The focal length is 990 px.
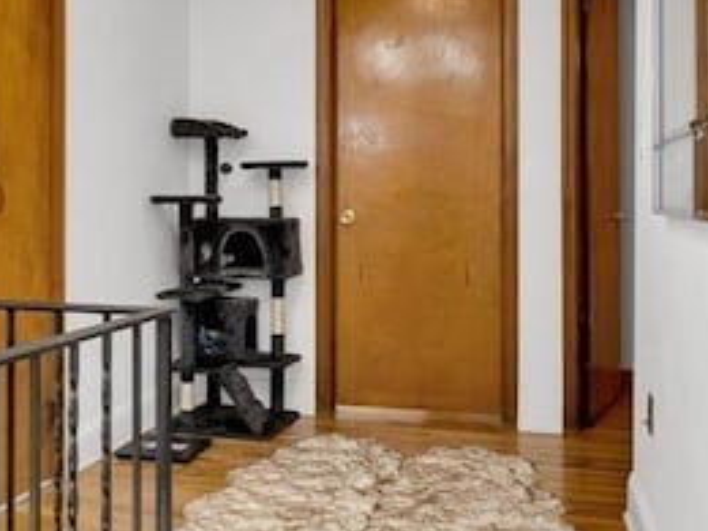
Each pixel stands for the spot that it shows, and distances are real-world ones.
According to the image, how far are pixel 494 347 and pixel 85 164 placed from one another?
1905 mm

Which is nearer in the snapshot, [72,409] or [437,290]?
[72,409]

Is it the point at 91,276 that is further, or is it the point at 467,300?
the point at 467,300

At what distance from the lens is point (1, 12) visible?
307cm

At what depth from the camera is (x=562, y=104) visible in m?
4.15

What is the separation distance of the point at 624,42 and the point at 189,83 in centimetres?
227

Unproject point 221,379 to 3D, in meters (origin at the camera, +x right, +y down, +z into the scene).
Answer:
(-0.57, 0.49, 4.27)

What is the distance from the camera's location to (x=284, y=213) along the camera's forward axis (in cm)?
445

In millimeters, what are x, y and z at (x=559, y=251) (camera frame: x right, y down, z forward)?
(845, -63, 4215)

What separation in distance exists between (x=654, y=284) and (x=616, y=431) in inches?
67.8

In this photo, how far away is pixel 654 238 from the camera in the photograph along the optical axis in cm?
277

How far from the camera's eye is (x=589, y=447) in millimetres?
4046

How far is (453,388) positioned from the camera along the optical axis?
4.42 metres

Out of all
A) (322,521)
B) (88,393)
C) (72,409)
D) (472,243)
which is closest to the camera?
(72,409)

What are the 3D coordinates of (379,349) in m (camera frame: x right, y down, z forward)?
(0.11, 0.37, 4.48)

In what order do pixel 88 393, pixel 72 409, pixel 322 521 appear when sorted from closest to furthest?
pixel 72 409
pixel 322 521
pixel 88 393

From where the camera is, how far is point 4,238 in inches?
124

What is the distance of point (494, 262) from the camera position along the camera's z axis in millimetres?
4333

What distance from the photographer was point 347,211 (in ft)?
14.7

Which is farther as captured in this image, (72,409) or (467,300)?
(467,300)

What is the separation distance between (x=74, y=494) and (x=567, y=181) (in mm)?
2811

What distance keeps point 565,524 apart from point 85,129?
2133 mm

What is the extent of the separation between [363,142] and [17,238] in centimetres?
174
